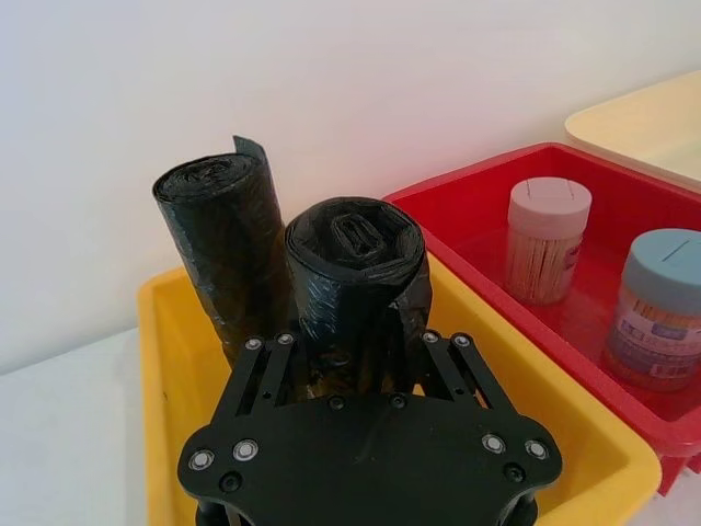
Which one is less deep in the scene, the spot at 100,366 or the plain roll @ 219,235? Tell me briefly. The plain roll @ 219,235.
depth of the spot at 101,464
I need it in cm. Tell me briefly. About 26.6cm.
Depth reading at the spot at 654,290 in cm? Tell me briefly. It's about 21.7cm away.
